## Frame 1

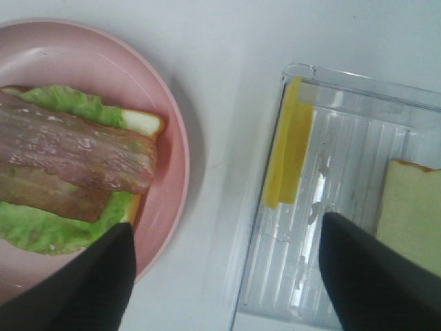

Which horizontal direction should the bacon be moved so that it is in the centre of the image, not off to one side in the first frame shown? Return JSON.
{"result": "right"}
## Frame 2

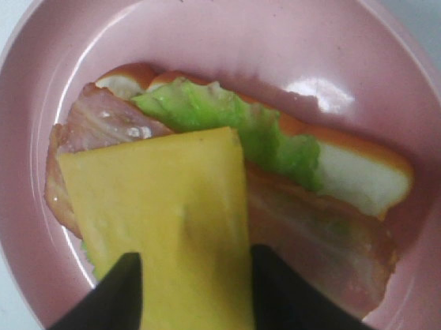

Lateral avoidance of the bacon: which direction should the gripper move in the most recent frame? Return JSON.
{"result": "left"}
